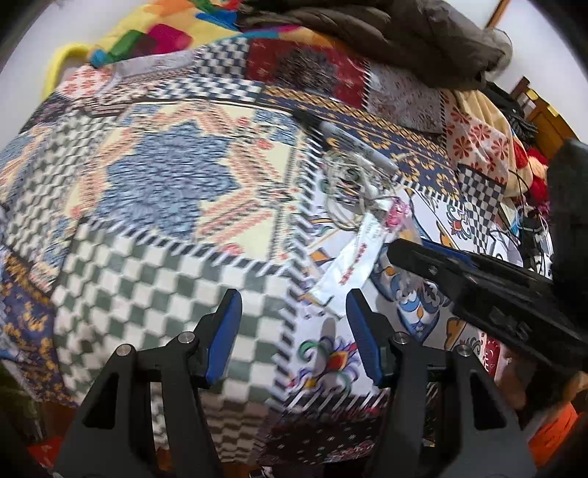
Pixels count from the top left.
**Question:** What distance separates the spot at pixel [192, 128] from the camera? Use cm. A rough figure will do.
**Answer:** Maybe 19 cm.

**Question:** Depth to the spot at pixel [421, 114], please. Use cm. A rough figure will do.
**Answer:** The camera is 31 cm from the spot at pixel [421, 114].

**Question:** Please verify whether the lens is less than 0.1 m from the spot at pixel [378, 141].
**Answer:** no

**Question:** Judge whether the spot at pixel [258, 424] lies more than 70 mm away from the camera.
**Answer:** yes

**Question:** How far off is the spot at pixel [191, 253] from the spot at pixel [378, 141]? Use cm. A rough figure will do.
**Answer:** Close to 23 cm.

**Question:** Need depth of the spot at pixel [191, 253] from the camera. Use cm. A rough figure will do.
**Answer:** 14 cm, roughly.

